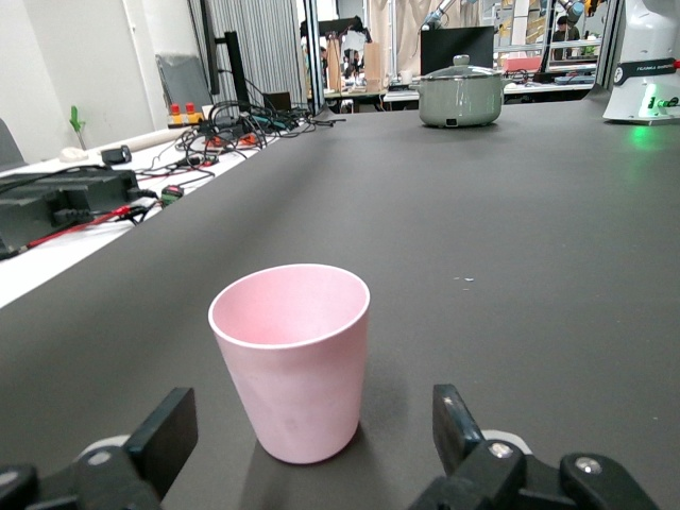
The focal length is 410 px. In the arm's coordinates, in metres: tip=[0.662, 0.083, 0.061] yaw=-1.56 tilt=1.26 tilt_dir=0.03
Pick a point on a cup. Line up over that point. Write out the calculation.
Cup: at (291, 360)
Where the gripper would land: (332, 508)
Gap right in the picture ≈ -0.009 m
Gap up in the picture ≈ 0.011 m
Picture right, in the arm's axes = (cos(yaw), sin(yaw)) = (cos(-1.56), sin(-1.56)) = (0.011, -1.000)
Picture up, in the arm's axes = (-sin(yaw), cos(yaw)) = (1.000, 0.011)
Move = gap right · picture right + gap up · picture up = -0.009 · (0.011, -1.000) + 0.011 · (1.000, 0.011) = (0.011, 0.009) m
Target = tip + move = (0.662, 0.083) + (0.011, 0.009) = (0.673, 0.092) m
Length of the move = √(0.011² + 0.009²) = 0.014 m
Lined up to begin with (within 0.02 m)? 0.014 < 0.02, so yes
